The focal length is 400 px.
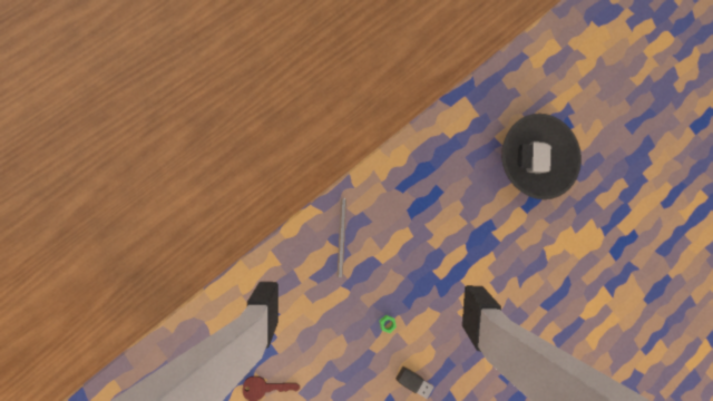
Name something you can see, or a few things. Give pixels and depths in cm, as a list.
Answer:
- USB stick (413,382): 35.0 cm
- key (263,388): 33.4 cm
- nut (392,325): 35.5 cm
- plug (535,157): 37.7 cm
- bowl (559,156): 39.0 cm

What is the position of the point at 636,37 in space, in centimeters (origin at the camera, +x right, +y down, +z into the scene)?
(29.2, -17.0, 42.2)

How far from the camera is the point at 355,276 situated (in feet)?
1.17

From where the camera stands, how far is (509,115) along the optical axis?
39.2 centimetres

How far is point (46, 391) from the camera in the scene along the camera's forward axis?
3.008ft

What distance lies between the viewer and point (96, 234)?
95.5 centimetres

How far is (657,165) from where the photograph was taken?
417 mm

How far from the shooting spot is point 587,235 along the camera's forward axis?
1.306 feet

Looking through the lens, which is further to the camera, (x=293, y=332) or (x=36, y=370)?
(x=36, y=370)

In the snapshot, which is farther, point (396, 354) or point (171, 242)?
point (171, 242)

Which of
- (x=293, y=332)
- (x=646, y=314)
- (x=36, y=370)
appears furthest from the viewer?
(x=36, y=370)

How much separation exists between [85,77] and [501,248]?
41.08 inches

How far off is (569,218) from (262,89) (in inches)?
33.25

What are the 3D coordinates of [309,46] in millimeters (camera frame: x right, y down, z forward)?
(-125, -408, 1070)

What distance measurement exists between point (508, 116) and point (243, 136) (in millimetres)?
773

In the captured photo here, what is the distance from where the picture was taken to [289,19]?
3.495ft

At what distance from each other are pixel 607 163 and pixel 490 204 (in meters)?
0.14

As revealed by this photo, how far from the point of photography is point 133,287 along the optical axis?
3.153 ft
